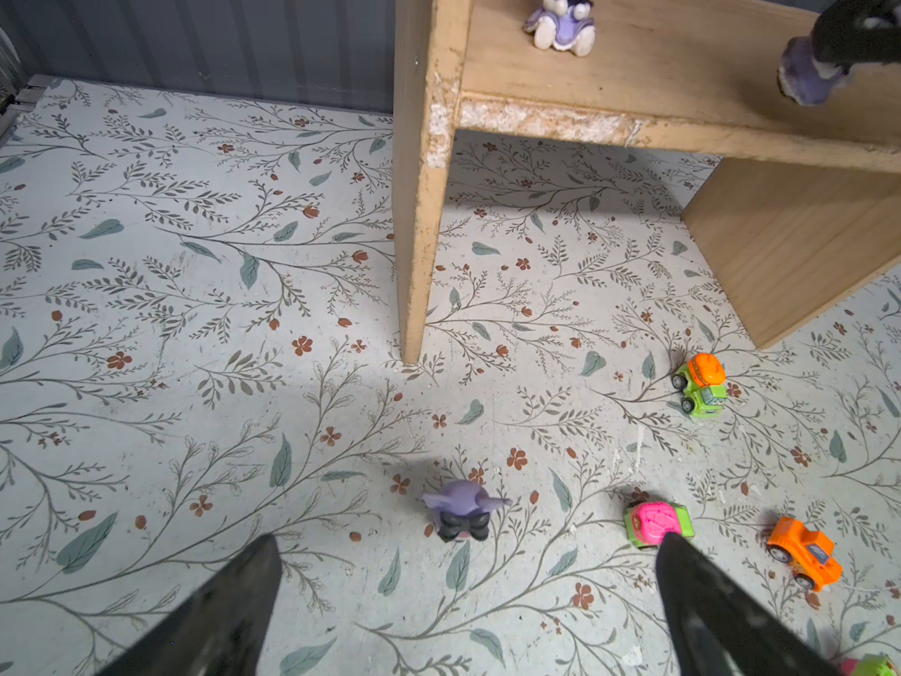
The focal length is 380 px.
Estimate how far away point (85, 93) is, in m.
0.42
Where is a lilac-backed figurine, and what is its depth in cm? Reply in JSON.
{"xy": [462, 505], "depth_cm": 23.0}
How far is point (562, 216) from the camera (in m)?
0.47
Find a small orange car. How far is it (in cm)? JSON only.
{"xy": [803, 547], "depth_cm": 28.8}
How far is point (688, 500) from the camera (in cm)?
31.4
